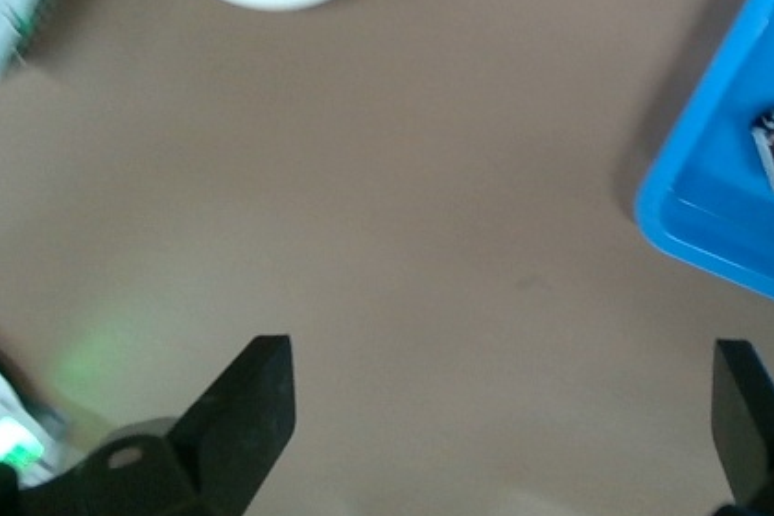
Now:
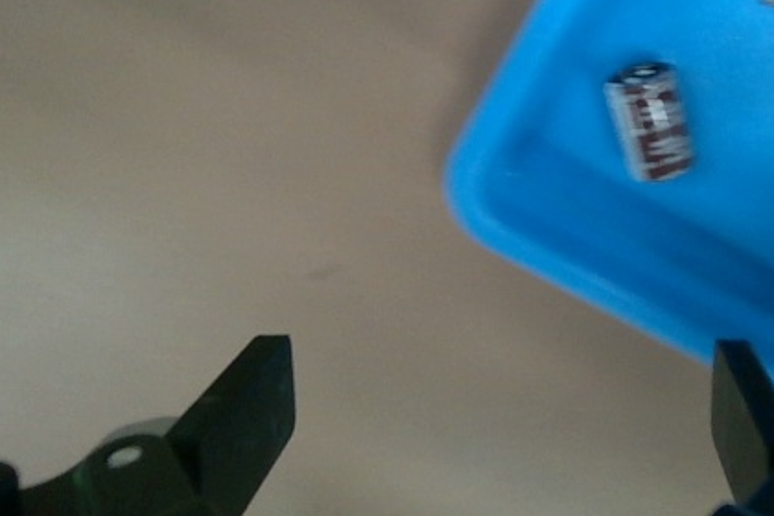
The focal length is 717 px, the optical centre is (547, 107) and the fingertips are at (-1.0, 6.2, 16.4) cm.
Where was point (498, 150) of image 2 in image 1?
[674, 182]
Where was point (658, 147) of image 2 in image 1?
out of view
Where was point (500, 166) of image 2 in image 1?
[674, 194]
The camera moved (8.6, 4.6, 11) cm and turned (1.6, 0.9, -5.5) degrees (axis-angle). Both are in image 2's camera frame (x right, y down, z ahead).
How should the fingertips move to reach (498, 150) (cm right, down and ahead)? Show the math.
In image 1: (674, 182)
Lens distortion: small
With the camera's turn undone = (674, 182) rotated by (-1.6, -0.9, 5.5) degrees = (654, 213)
Parallax in x = 654 - 498 = 156 px
Pixels from centre = 654 - 547 = 107 px
Depth = (focal length × move right - pixels from centre × move ahead) / parallax = (717 × 8.6 - 107 × 11) / 156 = (6166.2 - 1177) / 156 = 4989.2 / 156 = 32.0 cm
Right of the camera = (x - centre x) × depth / focal length = (498 - 547) × 32.0 / 717 = -2.2 cm
Down from the camera = (y - centre y) × depth / focal length = (150 - 107) × 32.0 / 717 = 1.9 cm
Offset = (right, down, depth) - fingertips = (-2.2, 1.9, 32.0) - (-1.0, 6.2, 16.4) = (-1.2, -4.3, 15.6) cm
Would closing now pinch that exact spot? no
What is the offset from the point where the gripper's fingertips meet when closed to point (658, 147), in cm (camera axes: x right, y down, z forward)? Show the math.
In image 1: out of view, so can't triangulate
Depth by eye ≈ 30.4 cm
Right of the camera = (x - centre x) × depth / focal length = (658 - 547) × 30.4 / 717 = 4.7 cm
Down from the camera = (y - centre y) × depth / focal length = (147 - 107) × 30.4 / 717 = 1.7 cm
Offset = (right, down, depth) - fingertips = (4.7, 1.7, 30.4) - (-1.0, 6.2, 16.4) = (5.7, -4.5, 14.0) cm
Would closing now pinch that exact spot? no
